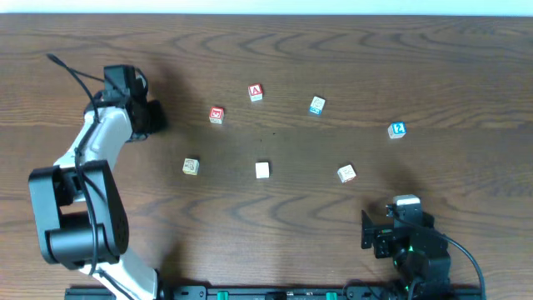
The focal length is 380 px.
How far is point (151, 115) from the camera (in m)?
0.813
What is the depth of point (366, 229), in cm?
73.3
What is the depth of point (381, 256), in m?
0.748
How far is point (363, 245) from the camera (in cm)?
76.7
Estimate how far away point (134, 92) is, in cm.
74.0
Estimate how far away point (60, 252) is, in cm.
47.1
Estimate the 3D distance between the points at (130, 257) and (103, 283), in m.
0.052
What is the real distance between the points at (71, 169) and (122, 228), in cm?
10.1
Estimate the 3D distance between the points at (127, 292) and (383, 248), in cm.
46.9
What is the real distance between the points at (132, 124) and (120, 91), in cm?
8.6
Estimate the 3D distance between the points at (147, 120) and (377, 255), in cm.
53.8
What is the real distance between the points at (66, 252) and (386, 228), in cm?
54.2
